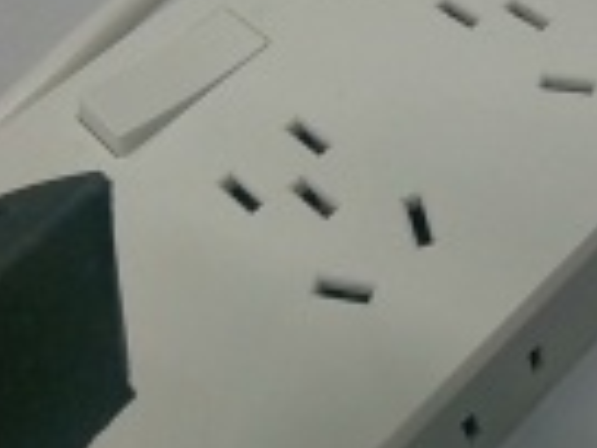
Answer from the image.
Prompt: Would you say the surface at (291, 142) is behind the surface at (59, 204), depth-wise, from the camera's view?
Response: Yes

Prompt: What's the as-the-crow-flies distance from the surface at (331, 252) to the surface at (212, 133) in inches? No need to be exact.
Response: 1in

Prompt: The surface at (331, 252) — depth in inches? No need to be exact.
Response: 5in

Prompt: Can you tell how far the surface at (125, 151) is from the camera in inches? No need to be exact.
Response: 6in

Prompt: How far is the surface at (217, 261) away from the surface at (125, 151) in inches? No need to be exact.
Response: 1in

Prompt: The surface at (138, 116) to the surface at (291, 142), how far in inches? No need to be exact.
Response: 1in

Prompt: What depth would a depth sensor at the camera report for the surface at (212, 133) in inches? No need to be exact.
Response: 6in

